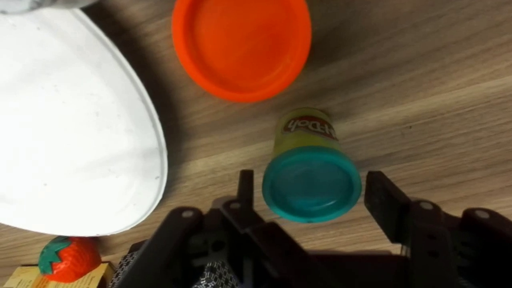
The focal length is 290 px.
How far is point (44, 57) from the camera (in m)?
0.173
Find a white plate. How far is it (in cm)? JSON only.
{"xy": [71, 131], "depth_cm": 20.6}
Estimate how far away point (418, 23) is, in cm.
15.0
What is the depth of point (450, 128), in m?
0.186
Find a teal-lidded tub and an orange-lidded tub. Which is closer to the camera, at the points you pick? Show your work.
Teal-lidded tub: at (311, 188), depth ~ 14.5 cm
Orange-lidded tub: at (241, 48), depth ~ 11.2 cm
Comparison: 11.2 < 14.5
Closer: orange-lidded tub
